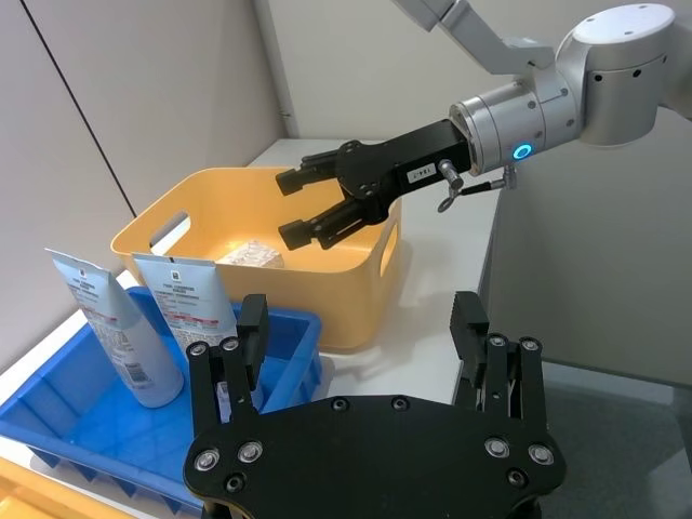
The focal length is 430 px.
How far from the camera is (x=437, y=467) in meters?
0.105

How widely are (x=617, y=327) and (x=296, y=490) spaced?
115.7 cm

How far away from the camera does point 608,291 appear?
0.974 meters

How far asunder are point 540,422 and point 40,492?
34.5 centimetres

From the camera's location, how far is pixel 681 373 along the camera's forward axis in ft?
3.467

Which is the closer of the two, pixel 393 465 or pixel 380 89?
pixel 393 465

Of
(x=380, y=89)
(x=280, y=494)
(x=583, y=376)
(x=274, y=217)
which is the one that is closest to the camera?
(x=280, y=494)

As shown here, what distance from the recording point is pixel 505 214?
0.936 m

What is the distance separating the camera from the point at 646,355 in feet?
3.465

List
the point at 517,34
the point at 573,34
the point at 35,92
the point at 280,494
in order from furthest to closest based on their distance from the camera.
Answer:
the point at 517,34 → the point at 35,92 → the point at 573,34 → the point at 280,494

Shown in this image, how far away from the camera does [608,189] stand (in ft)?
2.714

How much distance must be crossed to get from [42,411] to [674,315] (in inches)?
46.31

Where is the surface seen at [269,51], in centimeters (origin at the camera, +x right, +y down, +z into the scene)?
(-15.7, -43.4, 87.9)

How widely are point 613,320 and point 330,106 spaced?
840 millimetres

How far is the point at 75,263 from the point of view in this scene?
12.30 inches

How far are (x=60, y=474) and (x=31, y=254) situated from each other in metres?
0.242

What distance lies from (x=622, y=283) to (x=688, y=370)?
0.331m

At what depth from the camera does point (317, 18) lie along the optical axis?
0.806 meters

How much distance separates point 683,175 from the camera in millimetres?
767

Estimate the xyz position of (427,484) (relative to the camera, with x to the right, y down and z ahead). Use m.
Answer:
(0.020, 0.054, 0.102)

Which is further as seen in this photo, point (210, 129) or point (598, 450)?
point (598, 450)

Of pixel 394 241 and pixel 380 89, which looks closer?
pixel 394 241

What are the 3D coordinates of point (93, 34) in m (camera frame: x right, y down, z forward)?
(-0.300, -0.270, 0.501)
